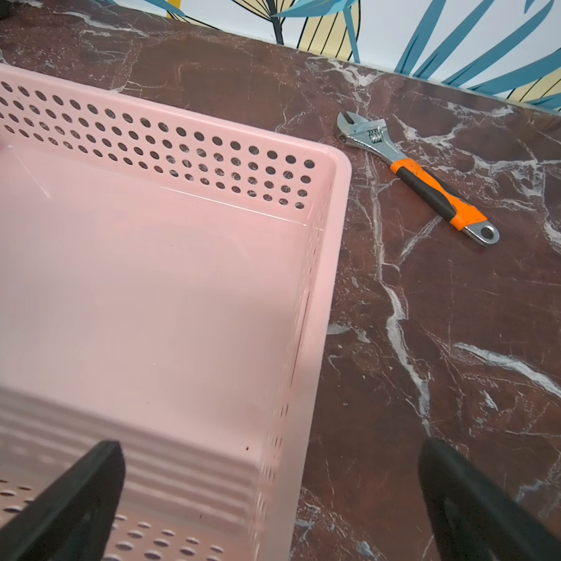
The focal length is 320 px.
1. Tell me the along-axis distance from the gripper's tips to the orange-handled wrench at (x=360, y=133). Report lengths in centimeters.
31.0 centimeters
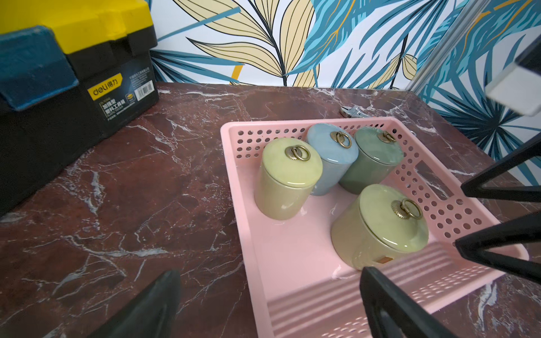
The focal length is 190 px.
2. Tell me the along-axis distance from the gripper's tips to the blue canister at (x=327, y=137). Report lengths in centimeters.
19.9 centimeters
